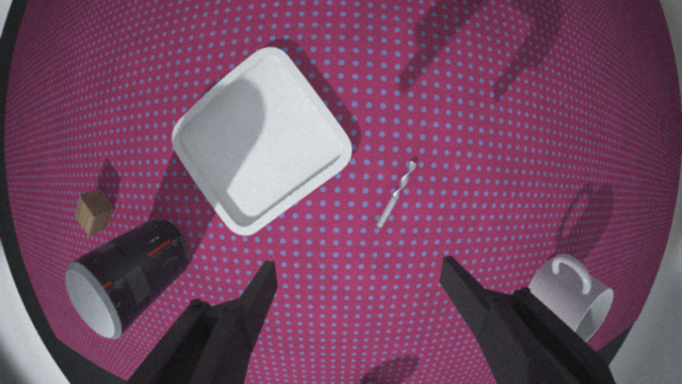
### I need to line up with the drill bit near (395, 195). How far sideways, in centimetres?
The lateral offset of the drill bit near (395, 195) from the gripper fingertips is 3.8 cm right.

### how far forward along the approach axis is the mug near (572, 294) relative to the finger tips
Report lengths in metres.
The approach-axis offset between the TCP and the mug near (572, 294) is 0.041 m.

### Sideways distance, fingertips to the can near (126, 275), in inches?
The arm's lateral step to align the jaws with the can near (126, 275) is 6.5 in left.

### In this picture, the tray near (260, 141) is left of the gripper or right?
Aligning the TCP with the tray near (260, 141) requires a shift to the left.

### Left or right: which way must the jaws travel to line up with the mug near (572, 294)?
From the hand's current position, the mug near (572, 294) is to the right.

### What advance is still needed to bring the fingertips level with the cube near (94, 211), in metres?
In the gripper's forward direction, the gap from the tips to the cube near (94, 211) measures 0.068 m.

